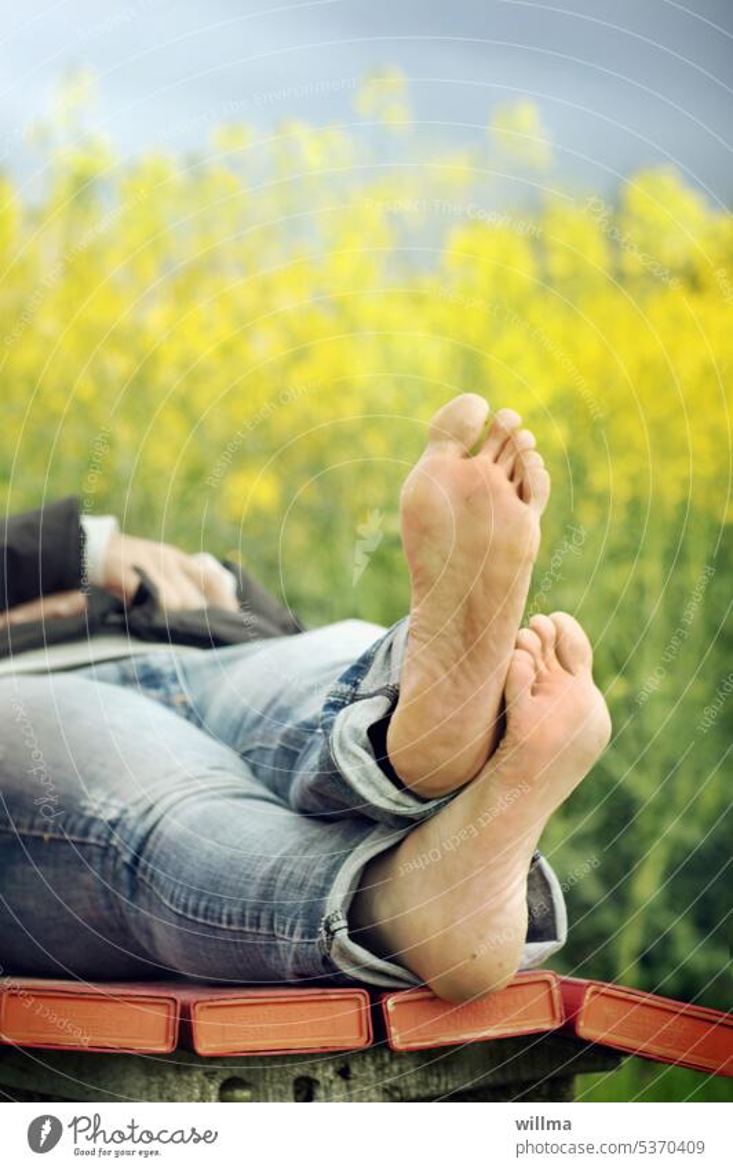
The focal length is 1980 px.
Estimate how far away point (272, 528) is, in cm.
203.6
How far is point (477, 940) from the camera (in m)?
1.29
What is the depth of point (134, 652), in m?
1.67
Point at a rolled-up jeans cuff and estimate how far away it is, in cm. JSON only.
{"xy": [400, 975], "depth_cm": 133.0}
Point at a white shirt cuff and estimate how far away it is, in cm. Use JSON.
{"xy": [97, 546], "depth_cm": 173.6}
